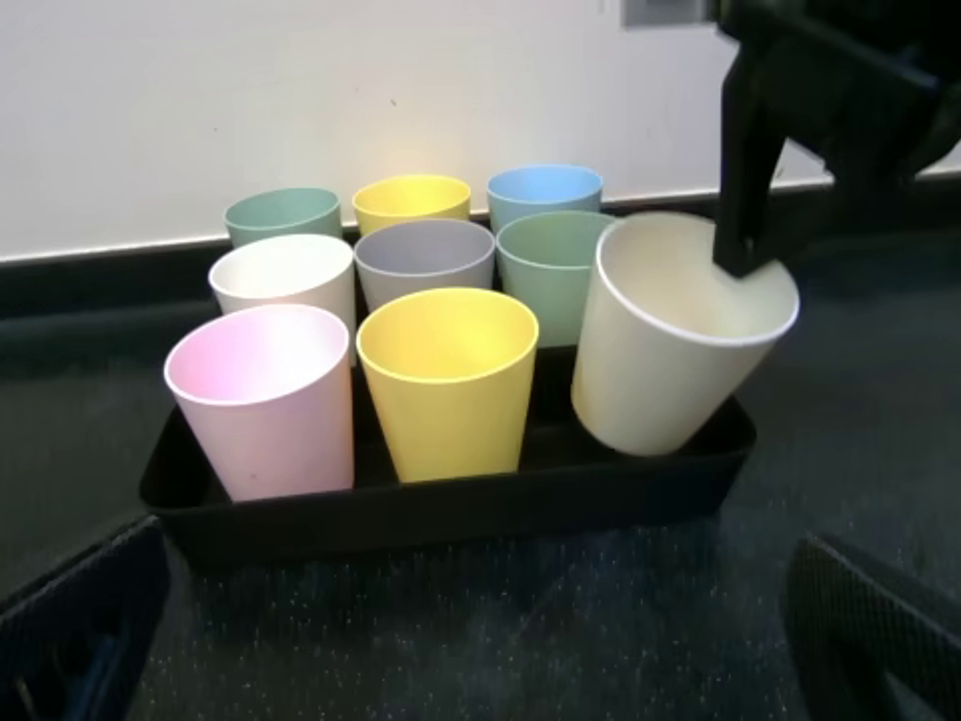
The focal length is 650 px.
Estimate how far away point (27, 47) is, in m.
0.398
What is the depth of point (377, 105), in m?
0.439
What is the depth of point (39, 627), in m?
0.069
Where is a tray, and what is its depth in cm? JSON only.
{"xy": [413, 515], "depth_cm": 27.0}
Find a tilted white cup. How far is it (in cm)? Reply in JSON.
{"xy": [675, 343], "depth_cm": 22.8}
